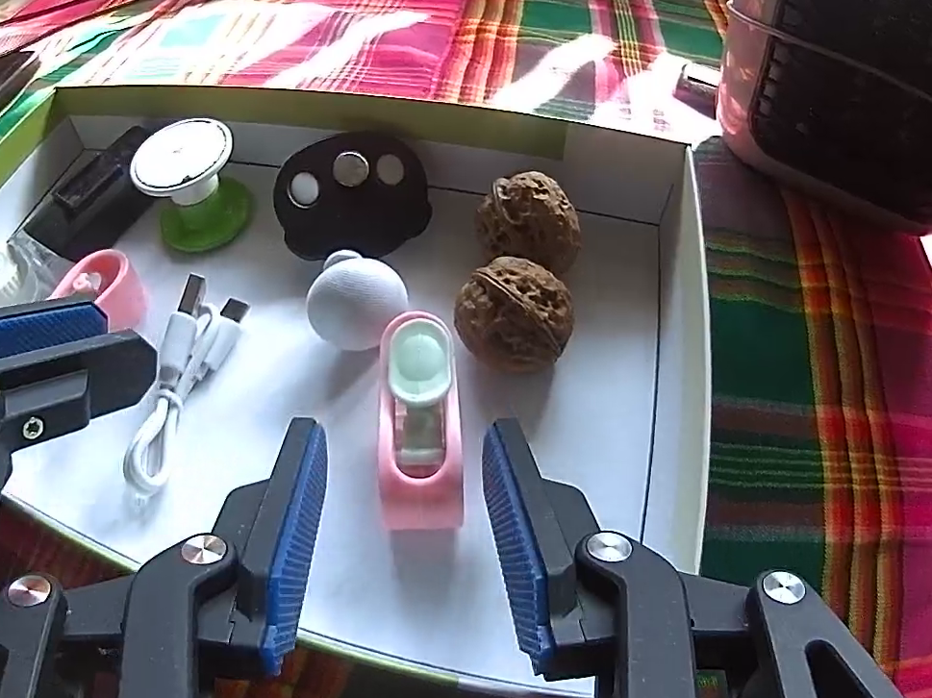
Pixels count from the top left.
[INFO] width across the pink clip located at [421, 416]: 0.017 m.
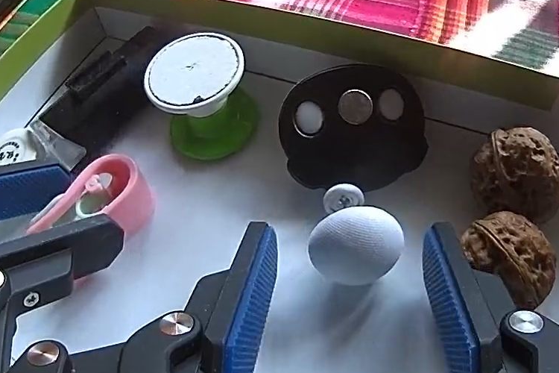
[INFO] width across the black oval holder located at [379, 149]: 0.045 m.
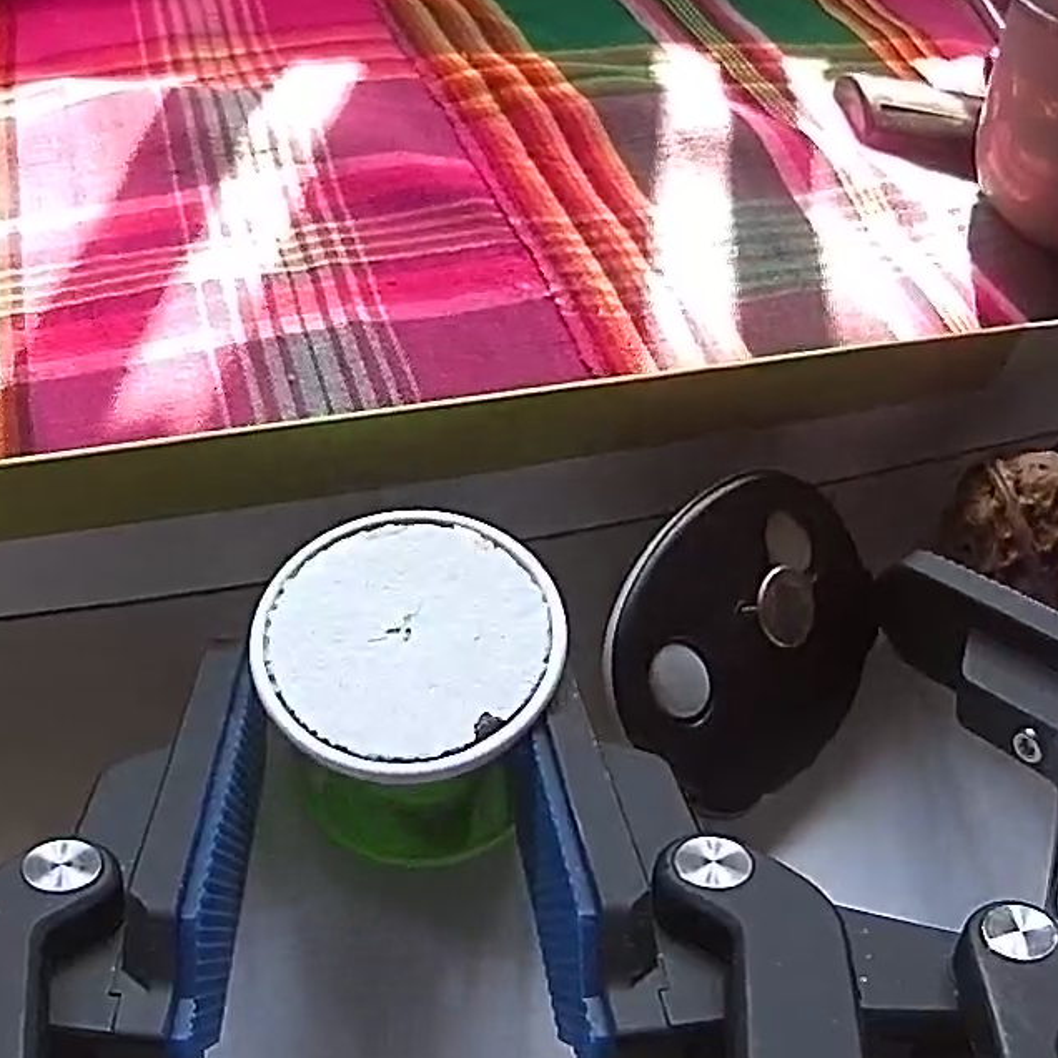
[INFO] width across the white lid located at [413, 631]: 0.034 m.
